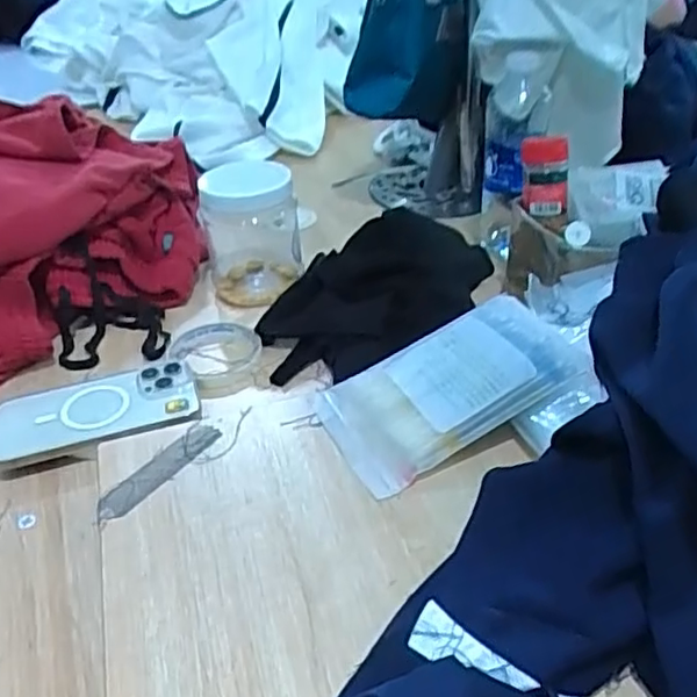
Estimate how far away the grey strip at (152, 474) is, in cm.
50.3
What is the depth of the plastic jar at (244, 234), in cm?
75.3
